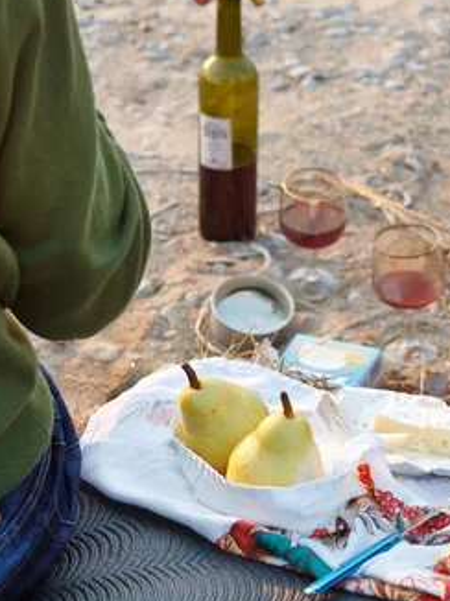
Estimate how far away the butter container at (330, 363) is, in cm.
301.4
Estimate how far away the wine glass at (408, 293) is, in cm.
340.8
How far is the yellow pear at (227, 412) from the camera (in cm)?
214.7
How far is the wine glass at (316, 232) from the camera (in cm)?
356.6
